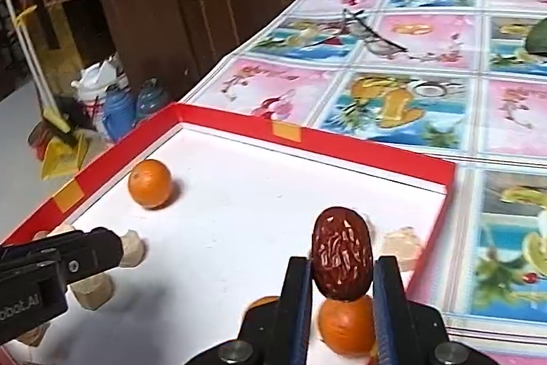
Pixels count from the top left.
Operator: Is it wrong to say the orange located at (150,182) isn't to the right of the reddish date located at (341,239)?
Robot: no
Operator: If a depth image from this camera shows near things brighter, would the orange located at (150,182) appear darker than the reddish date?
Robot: yes
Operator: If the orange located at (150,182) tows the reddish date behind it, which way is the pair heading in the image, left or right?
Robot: left
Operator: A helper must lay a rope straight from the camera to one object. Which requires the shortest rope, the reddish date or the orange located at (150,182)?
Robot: the reddish date
